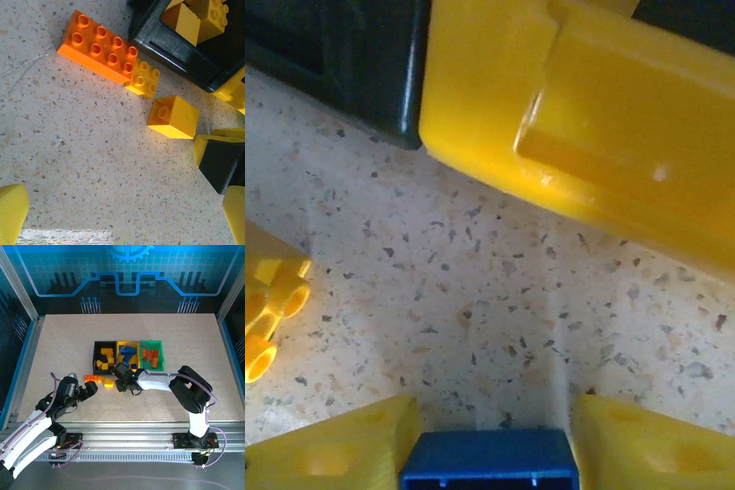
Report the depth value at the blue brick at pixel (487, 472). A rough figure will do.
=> About 8 cm.
